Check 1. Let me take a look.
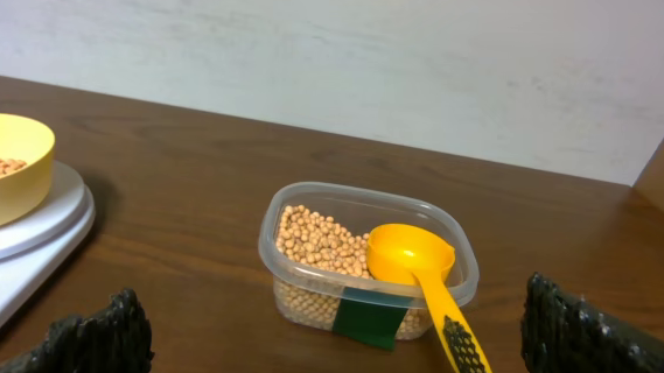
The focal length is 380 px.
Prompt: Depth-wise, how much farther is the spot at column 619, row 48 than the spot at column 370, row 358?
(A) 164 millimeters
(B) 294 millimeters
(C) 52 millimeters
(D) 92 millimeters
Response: B

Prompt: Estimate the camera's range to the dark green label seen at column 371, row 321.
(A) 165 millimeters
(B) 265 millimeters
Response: B

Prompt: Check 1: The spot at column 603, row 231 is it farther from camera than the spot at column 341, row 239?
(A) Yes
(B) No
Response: A

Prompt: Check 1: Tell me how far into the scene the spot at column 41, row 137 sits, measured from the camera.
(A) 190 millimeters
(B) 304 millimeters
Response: B

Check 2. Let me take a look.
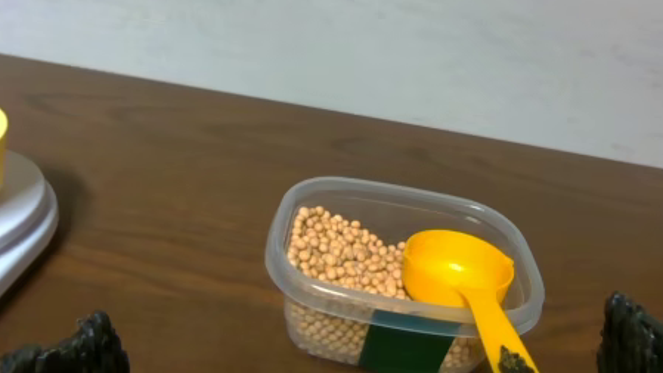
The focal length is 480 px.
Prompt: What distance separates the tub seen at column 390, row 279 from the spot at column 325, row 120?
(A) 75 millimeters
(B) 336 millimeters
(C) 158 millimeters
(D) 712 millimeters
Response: B

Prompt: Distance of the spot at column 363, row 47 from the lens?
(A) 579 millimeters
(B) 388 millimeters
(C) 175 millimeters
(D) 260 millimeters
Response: A

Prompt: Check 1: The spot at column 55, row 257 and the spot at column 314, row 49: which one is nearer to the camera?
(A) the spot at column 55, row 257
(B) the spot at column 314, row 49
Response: A

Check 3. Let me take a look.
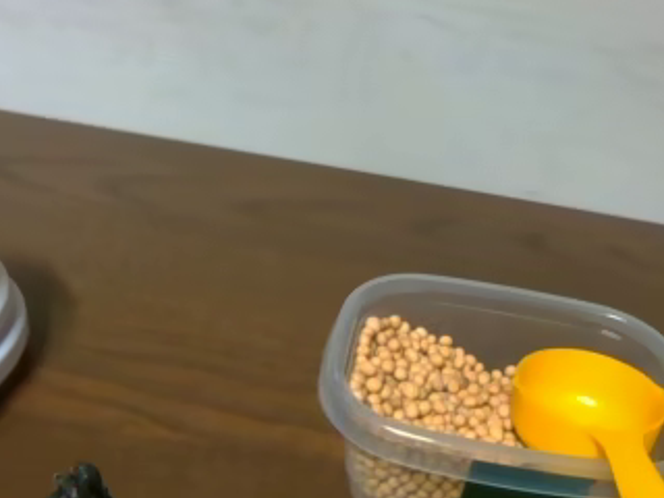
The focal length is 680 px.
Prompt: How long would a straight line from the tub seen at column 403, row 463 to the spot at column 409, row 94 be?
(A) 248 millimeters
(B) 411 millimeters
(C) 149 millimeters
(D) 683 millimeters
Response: B

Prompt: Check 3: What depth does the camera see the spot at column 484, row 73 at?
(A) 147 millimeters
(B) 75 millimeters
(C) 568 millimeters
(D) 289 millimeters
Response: C

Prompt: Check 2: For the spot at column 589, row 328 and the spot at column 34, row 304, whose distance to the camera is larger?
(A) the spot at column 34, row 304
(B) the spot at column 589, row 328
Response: B

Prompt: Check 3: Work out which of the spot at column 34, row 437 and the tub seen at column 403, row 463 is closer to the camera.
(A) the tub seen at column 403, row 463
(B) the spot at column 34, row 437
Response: A

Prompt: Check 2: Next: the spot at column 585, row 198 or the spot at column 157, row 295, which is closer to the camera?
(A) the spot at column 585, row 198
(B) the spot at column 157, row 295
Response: B

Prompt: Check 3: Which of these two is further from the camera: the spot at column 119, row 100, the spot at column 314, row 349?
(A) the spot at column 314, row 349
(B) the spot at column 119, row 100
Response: B

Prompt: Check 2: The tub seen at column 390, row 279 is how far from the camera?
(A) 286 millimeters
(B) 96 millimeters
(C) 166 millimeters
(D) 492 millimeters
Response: A

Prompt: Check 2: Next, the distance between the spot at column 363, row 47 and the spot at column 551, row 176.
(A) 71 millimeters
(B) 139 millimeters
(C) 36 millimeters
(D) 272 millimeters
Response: D

